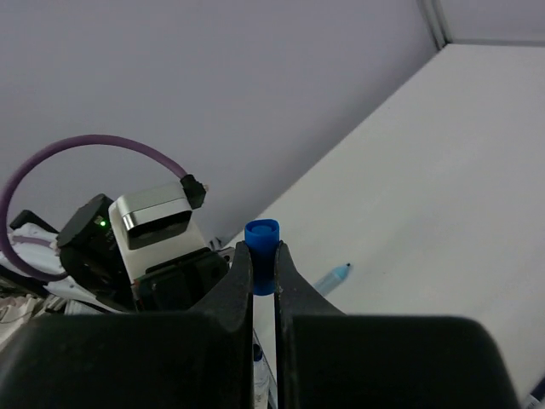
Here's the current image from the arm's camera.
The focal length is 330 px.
camera depth of the dark blue cap at (261, 241): 13.1 centimetres
farther from camera (point (140, 25) vs point (480, 43)): Point (480, 43)
depth to point (322, 211): 65.0 centimetres
measured depth of point (52, 195): 67.1 centimetres
